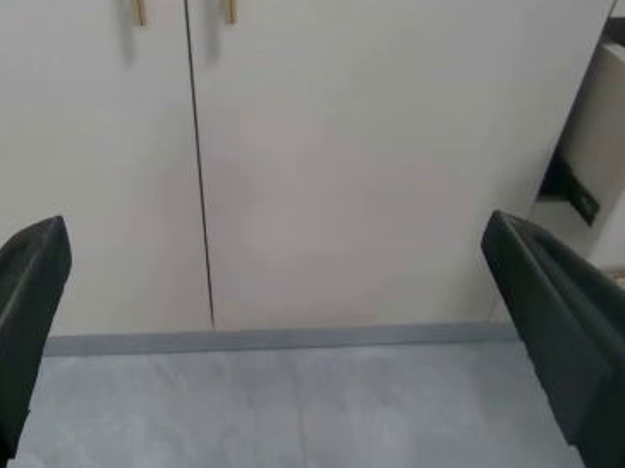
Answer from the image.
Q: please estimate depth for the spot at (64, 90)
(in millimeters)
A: 549 millimeters
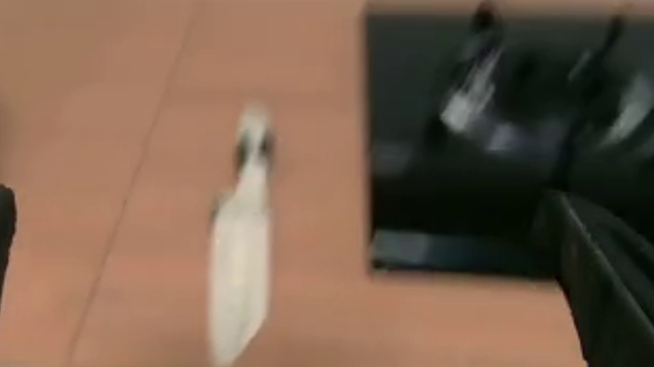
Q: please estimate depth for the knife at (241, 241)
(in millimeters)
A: 510 millimeters
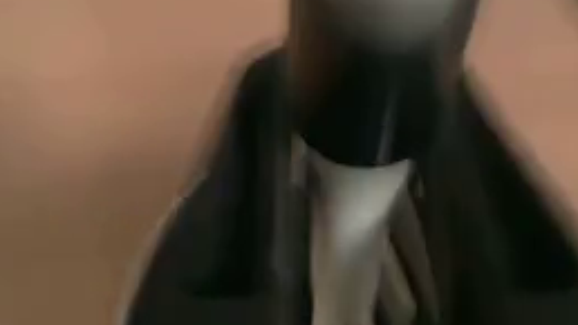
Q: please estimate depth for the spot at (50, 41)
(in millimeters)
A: 517 millimeters
